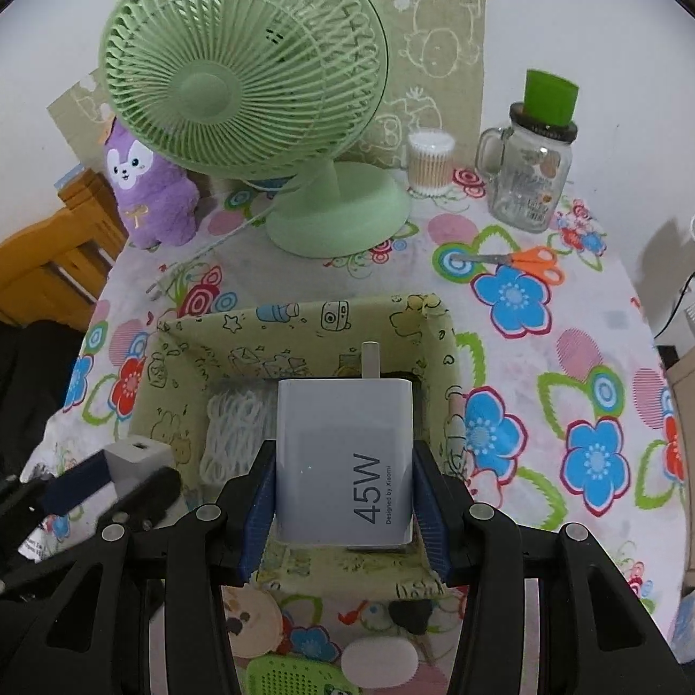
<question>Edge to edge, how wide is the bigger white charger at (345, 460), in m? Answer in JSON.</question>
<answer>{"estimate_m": 0.045}</answer>
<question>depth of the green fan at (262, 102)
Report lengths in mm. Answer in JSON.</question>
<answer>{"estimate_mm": 150}</answer>
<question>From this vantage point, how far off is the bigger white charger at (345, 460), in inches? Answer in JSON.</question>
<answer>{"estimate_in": 4.0}</answer>
